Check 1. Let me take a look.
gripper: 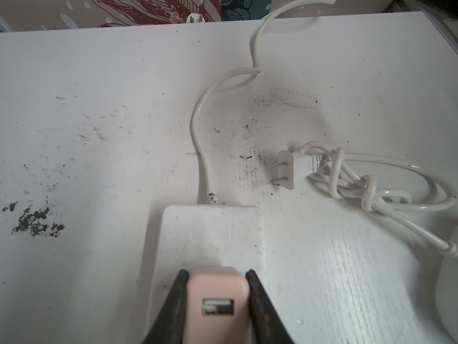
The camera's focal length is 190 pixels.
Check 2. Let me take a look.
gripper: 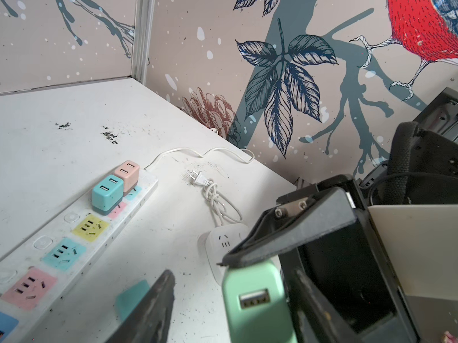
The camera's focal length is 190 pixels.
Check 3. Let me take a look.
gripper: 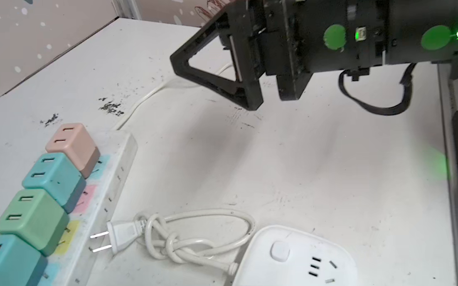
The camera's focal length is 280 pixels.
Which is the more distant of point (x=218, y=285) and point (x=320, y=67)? Point (x=218, y=285)
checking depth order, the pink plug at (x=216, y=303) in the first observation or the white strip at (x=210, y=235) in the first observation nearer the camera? The pink plug
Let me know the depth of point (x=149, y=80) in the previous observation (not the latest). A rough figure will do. 773 mm
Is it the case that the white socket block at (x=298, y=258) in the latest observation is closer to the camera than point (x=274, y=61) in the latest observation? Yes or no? No
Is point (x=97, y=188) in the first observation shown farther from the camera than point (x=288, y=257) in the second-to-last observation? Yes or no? Yes
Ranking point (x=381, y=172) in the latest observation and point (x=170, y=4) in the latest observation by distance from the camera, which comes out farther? Point (x=170, y=4) in the latest observation
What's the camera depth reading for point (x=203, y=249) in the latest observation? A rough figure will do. 290 mm
